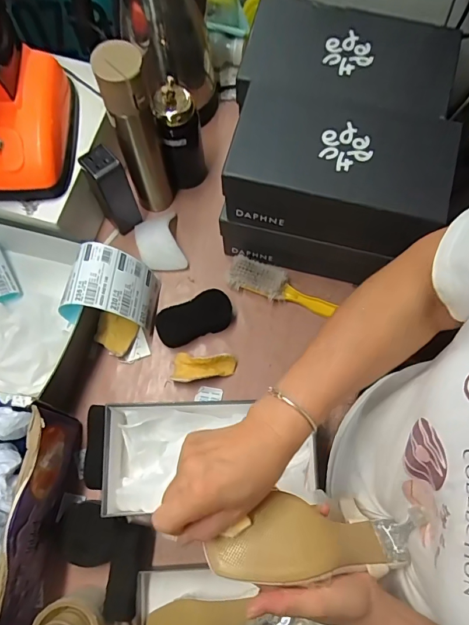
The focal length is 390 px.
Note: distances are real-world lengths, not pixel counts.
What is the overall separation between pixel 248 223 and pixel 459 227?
0.374 metres

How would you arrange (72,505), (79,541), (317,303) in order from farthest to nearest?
(317,303)
(72,505)
(79,541)

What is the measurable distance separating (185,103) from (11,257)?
1.273ft

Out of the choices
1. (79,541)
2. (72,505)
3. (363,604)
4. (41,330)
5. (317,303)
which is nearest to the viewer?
(363,604)

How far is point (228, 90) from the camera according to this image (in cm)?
88.0

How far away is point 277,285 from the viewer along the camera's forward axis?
0.680 metres

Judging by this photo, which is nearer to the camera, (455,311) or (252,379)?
(455,311)

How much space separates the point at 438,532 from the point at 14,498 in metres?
0.466

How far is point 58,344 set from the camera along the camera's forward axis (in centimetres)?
63.2

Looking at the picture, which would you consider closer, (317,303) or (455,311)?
(455,311)

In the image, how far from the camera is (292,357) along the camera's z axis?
2.171ft

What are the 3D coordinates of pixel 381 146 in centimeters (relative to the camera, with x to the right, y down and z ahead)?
(19.9, -20.6, 58.4)

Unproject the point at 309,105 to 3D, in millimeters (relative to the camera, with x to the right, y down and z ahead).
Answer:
(102, -257, 601)

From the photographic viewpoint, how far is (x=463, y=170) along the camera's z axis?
85.3cm

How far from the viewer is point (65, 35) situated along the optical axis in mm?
850

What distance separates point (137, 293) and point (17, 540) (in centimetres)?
38.5

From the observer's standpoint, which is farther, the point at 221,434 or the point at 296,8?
the point at 296,8

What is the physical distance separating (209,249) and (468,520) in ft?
2.004

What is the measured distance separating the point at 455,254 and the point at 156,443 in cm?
44.4

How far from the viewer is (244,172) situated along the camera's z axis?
56.2 cm

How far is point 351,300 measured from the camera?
342 millimetres

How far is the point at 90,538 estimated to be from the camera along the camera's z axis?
0.506 m

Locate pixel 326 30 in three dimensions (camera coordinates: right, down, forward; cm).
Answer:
(13.4, -37.8, 66.7)
